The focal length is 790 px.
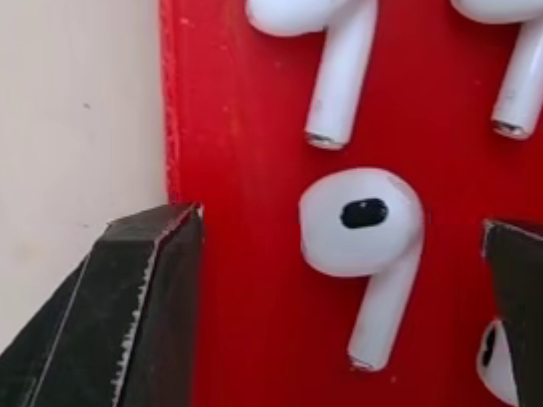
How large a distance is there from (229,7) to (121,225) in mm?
32

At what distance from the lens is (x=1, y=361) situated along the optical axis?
6.9 centimetres

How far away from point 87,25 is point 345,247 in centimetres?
4.7

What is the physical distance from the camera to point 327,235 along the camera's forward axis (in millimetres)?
104

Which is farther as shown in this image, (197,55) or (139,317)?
(197,55)

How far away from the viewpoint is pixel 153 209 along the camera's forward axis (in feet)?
0.362

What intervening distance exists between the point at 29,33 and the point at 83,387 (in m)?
0.062

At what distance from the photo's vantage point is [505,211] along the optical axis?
11.5 cm

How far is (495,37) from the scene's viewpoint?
109 mm

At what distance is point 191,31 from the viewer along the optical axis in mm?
107

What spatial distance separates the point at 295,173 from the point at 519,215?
34 mm

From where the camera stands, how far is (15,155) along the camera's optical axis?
11.3cm

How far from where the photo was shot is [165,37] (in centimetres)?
10.6

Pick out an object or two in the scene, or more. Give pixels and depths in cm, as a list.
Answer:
- earbuds [359, 229]: 10.3 cm

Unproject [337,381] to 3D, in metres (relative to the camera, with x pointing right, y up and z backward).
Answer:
(0.010, -0.026, -0.117)

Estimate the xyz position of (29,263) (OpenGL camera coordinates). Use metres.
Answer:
(-0.035, -0.009, -0.116)

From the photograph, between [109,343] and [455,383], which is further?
[455,383]

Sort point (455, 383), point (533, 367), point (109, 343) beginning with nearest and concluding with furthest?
point (109, 343) < point (533, 367) < point (455, 383)
